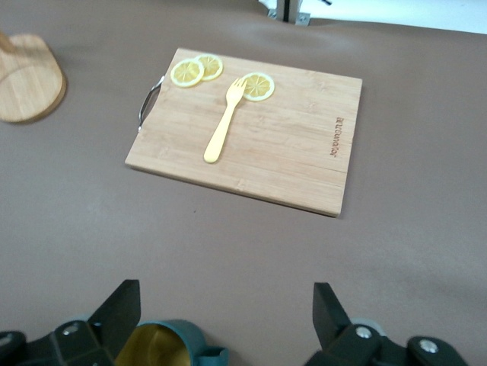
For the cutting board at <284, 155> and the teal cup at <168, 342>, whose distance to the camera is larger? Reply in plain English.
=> Out of the cutting board at <284, 155> and the teal cup at <168, 342>, the one further from the camera is the cutting board.
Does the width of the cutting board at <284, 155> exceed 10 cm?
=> Yes
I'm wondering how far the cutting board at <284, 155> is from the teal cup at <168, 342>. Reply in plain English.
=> Taking depth into account, the teal cup at <168, 342> and the cutting board at <284, 155> are 29.2 cm apart.
